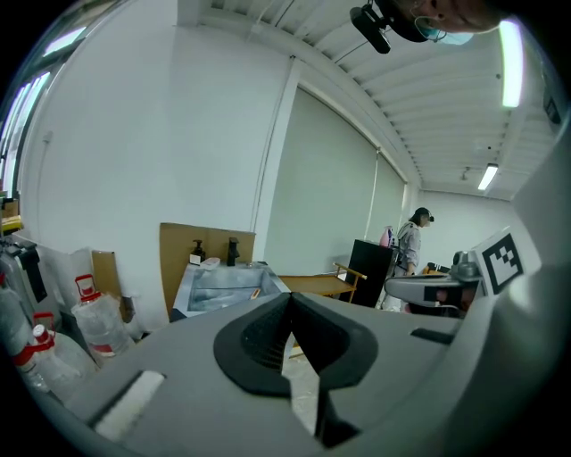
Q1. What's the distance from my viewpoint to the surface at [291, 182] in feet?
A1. 4.0

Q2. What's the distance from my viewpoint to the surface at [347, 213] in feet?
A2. 5.6

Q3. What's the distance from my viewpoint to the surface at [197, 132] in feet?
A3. 2.1

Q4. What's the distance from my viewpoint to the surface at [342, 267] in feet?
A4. 4.1

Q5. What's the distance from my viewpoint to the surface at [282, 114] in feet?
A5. 2.8

